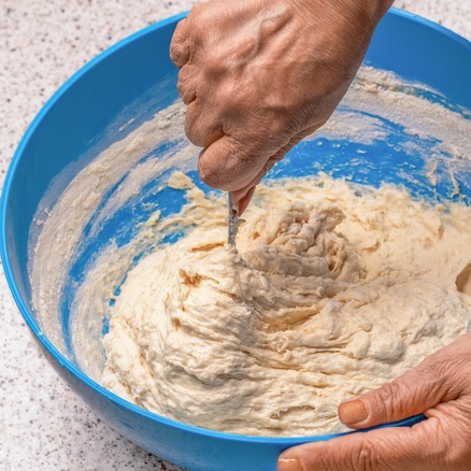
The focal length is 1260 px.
Which is the more faraway one, the metal utensil or the bowl rim?
metal utensil
What's the z-distance of the dough at (300,303) from the camera, in cm? No need to be exact.
71
